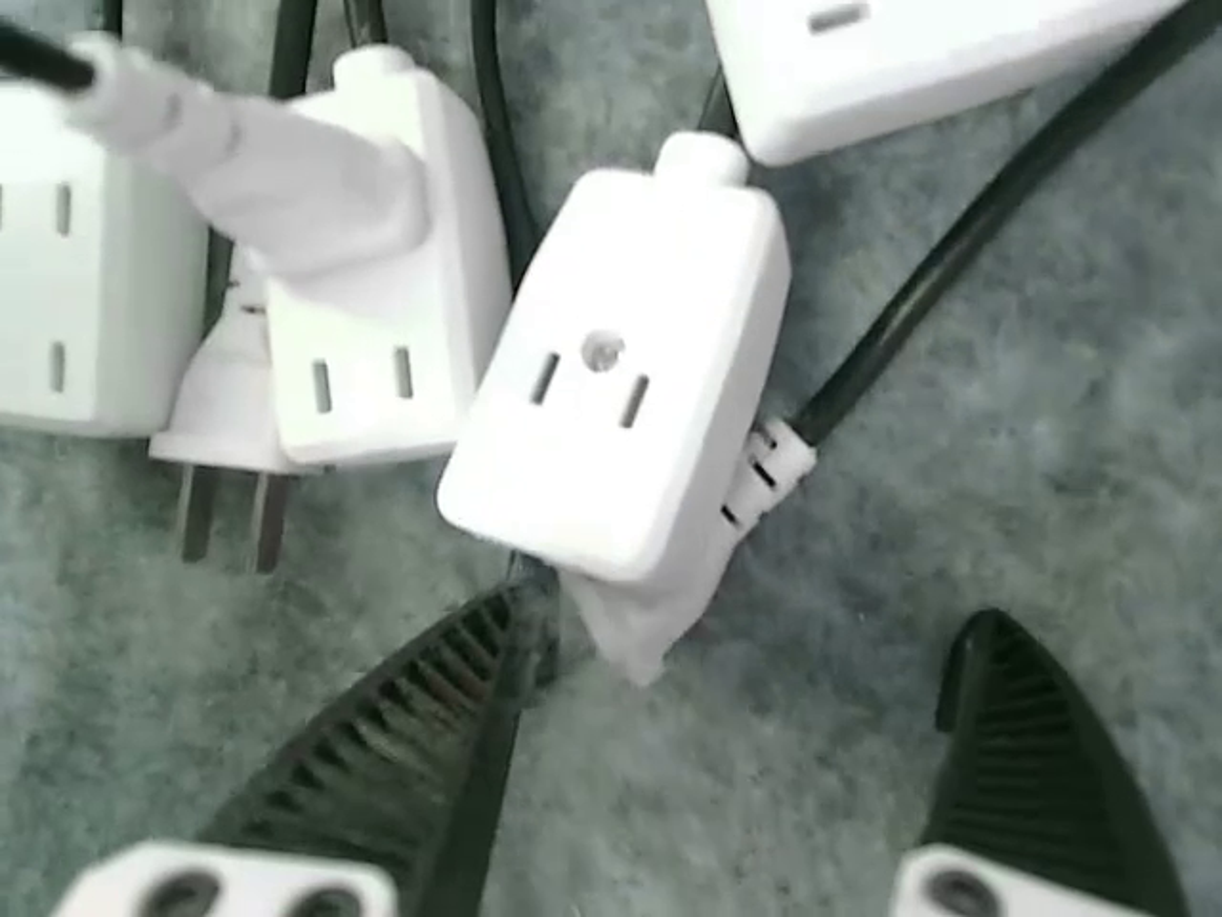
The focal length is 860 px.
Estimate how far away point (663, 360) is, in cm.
9.9
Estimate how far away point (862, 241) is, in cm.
11.7
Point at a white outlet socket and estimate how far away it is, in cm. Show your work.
Pixel: (623, 371)
Opposite edges: (552, 565), (727, 139)
Apparent span = sqrt((727 - 552)^2 + (565 - 139)^2) = 461 px
True span ≈ 5.6 cm
Distance from the camera = focal length * true span / apparent span = 860 * 5.6 / 461 = 10.4 cm
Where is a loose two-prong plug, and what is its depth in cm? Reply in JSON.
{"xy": [214, 409], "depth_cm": 12.6}
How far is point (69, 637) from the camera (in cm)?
15.0
